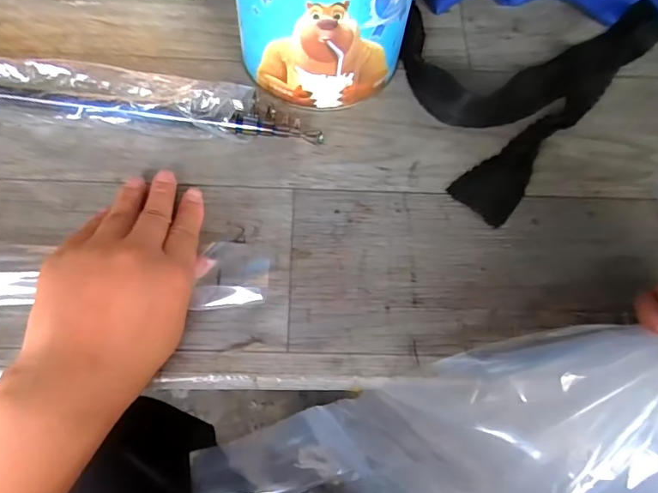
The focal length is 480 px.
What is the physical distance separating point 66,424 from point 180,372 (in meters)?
0.074

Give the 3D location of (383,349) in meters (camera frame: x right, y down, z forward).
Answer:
(0.033, 0.063, 0.292)

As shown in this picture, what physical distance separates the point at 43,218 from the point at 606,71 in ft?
1.401

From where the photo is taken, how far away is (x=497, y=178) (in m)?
0.347

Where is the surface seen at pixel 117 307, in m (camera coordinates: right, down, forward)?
(-0.106, 0.031, 0.238)

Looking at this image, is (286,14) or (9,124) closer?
(286,14)

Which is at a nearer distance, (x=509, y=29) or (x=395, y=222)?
(x=395, y=222)

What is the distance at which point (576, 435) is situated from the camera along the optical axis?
24.5cm

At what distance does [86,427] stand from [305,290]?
0.470 ft

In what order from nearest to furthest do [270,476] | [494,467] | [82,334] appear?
[82,334]
[494,467]
[270,476]

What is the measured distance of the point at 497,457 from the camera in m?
0.271

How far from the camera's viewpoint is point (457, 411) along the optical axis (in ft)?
0.915

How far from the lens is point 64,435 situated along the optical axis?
21.1 cm

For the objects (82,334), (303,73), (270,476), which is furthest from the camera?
(270,476)

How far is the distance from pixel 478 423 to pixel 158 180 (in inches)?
9.91

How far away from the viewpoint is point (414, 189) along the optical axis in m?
0.345

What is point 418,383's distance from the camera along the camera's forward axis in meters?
0.284

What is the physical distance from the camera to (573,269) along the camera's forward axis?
0.325m

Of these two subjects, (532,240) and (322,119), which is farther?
(322,119)

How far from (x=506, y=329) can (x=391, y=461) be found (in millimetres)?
125

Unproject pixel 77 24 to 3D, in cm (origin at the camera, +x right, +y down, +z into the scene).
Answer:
(-20.3, -17.9, 39.4)

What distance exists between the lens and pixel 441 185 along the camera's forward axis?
1.139ft

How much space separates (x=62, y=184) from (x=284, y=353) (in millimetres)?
194
